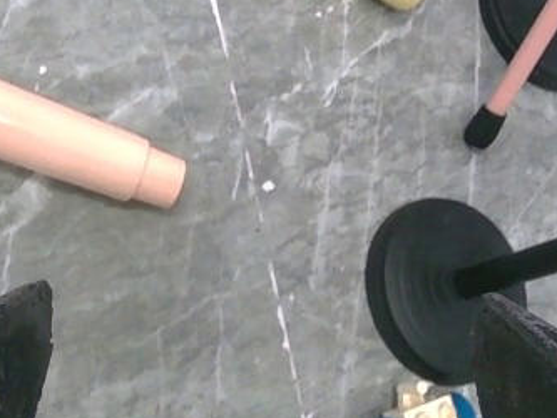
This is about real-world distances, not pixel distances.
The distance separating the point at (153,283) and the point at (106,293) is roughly 0.023 m.
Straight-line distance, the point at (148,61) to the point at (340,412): 0.209 m.
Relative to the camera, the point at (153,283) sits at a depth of 0.347 m.
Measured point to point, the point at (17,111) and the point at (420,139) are 0.247 m apart.
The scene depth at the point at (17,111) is 0.308 m.
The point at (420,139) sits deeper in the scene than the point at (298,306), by 0.074 m.
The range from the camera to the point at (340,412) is 0.373 m.
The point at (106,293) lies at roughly 0.335 m from the camera.
